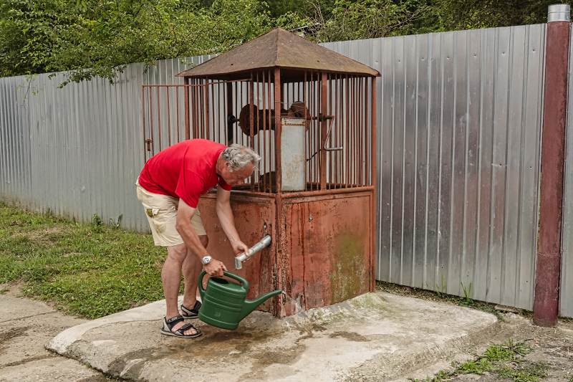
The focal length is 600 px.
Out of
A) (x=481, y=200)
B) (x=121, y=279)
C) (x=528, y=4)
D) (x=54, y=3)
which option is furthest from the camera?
(x=528, y=4)

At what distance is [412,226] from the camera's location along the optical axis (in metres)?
5.41

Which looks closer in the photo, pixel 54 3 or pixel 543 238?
pixel 543 238

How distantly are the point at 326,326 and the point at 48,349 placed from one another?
2035 millimetres

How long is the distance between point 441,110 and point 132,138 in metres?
4.53

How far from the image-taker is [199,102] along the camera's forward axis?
262 inches

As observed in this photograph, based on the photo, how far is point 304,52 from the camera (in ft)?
14.6

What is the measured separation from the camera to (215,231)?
4.71m

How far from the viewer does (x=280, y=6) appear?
21.4m

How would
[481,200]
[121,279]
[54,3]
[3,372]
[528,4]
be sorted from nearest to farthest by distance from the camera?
1. [3,372]
2. [481,200]
3. [121,279]
4. [54,3]
5. [528,4]

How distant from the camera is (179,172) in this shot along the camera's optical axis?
423 centimetres

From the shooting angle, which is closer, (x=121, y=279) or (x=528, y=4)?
(x=121, y=279)

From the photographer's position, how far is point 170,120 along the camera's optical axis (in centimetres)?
761

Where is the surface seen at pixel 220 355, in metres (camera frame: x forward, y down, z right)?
(3.89, 1.06, -0.43)

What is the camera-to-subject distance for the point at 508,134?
4.74m

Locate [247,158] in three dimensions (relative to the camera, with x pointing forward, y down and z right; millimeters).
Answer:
(3986, -214, -259)

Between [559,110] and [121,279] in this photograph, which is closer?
[559,110]

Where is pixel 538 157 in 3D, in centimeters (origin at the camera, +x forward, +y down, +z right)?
(459, -26, 193)

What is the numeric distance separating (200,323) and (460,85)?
285 centimetres

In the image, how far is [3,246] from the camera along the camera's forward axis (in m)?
7.65

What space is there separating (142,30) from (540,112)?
17.5ft

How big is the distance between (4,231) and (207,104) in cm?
530

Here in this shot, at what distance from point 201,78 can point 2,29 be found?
29.8 ft
